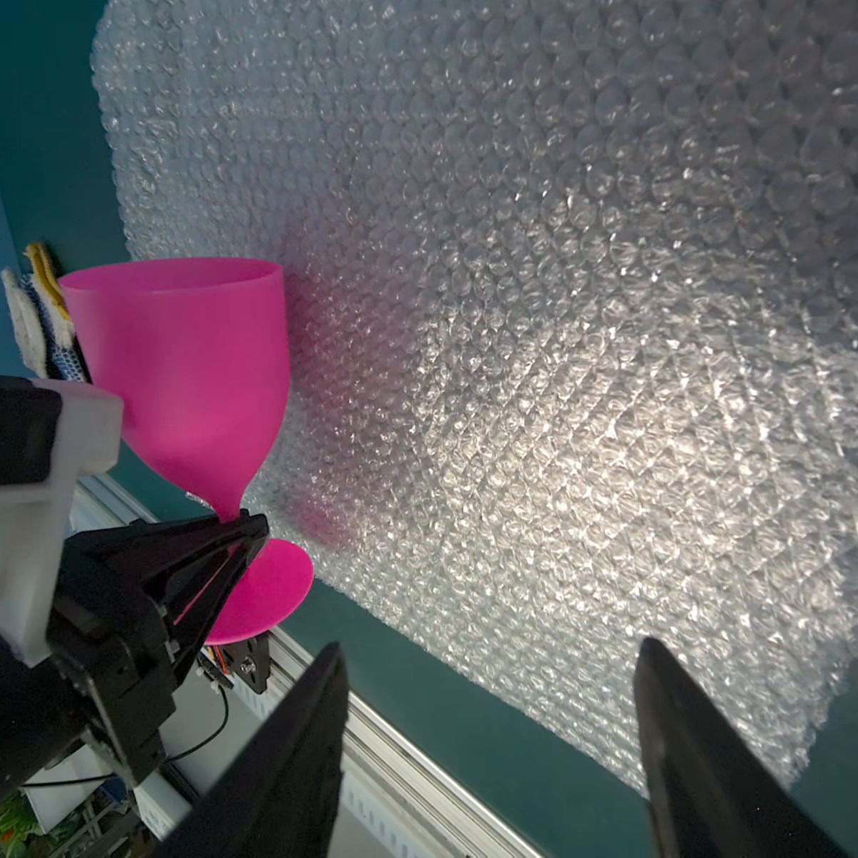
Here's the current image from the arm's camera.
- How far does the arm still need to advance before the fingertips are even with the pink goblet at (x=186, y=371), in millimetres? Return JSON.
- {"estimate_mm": 110}
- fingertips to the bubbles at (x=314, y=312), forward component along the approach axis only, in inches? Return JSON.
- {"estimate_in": 6.7}
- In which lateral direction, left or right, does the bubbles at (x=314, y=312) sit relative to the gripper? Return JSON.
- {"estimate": "left"}
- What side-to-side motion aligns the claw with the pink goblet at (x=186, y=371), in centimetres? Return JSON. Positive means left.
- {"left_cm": 11.5}
